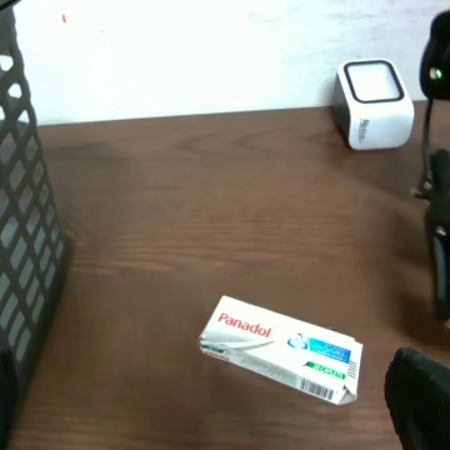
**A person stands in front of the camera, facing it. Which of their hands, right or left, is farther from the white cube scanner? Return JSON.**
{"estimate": "right"}

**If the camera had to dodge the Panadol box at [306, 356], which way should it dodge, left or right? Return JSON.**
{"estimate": "left"}

